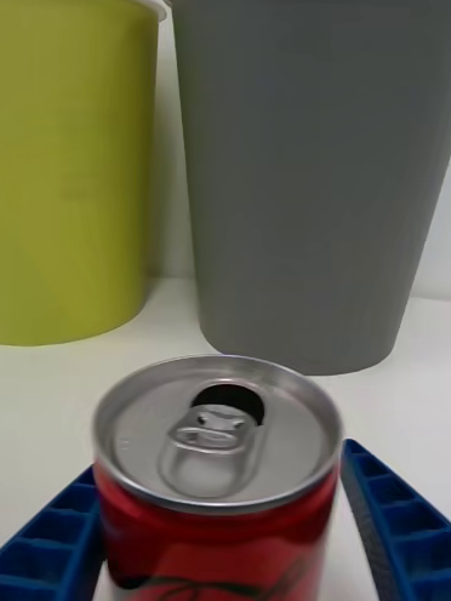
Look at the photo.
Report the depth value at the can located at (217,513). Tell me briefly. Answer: Approximately 0.077 m.
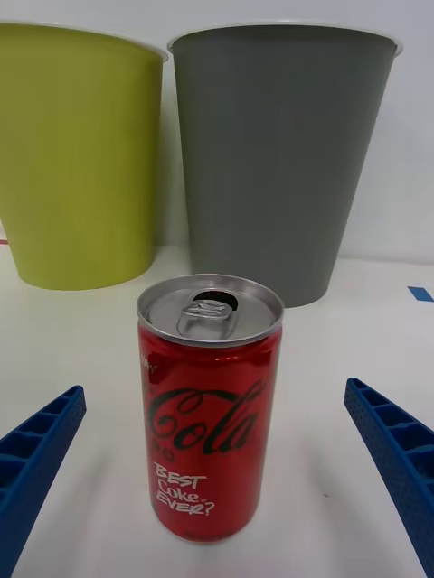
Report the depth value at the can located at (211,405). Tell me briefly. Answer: Approximately 0.113 m.
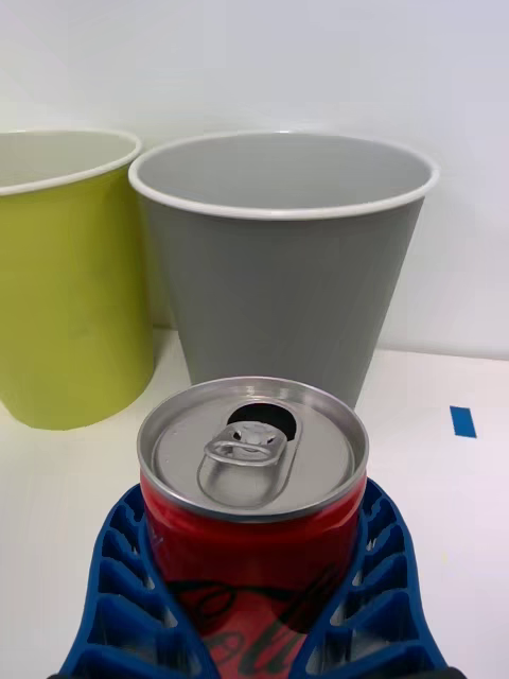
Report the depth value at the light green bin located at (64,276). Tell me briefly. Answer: Approximately 0.300 m.
